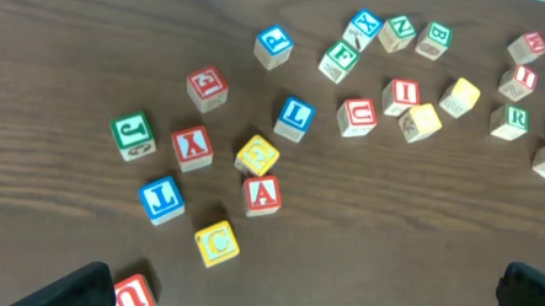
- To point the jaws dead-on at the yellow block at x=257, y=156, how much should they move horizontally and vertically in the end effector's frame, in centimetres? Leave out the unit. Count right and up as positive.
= -4.2, -10.3
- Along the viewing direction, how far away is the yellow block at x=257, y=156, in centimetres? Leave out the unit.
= 37.4
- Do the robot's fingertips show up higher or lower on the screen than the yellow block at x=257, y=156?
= lower
